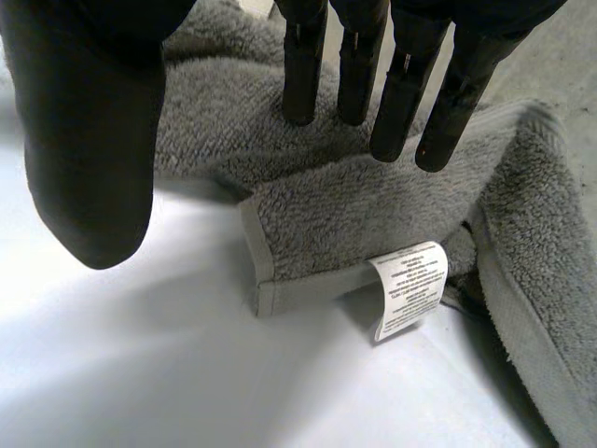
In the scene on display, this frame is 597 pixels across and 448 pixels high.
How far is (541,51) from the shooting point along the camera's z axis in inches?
23.29

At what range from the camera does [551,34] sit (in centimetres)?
58.0

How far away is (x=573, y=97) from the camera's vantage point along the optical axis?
0.573m

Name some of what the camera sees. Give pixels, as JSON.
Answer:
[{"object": "table", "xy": [140, 374]}, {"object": "cloth", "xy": [346, 205]}, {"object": "small white label", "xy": [409, 288]}]

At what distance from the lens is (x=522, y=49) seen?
608 mm

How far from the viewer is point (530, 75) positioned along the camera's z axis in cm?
60.5

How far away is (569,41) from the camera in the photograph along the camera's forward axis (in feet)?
1.862

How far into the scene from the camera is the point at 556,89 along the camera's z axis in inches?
23.06
